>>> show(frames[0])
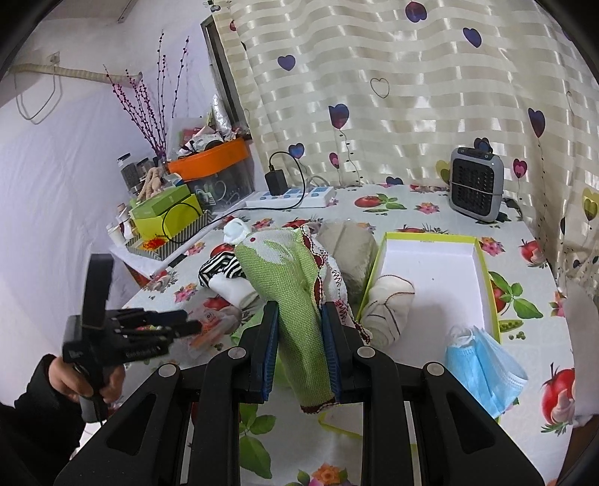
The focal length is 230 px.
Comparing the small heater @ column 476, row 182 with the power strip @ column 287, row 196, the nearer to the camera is the small heater.
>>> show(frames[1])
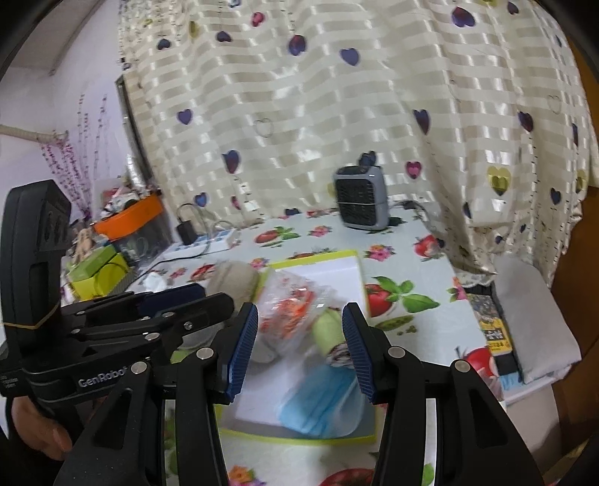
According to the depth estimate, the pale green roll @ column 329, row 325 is 8.2 inches from the camera.
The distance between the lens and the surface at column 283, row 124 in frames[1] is 20.0 inches.
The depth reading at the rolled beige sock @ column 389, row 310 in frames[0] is 7.7 inches.
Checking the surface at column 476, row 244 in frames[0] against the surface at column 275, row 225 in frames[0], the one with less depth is the surface at column 476, row 244 in frames[0].
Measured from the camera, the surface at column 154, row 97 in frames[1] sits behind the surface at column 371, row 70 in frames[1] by 3.2 inches.
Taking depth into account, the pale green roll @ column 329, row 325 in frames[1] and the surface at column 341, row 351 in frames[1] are 1.2 inches apart.
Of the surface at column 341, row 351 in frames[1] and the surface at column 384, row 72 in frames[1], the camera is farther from the surface at column 384, row 72 in frames[1].
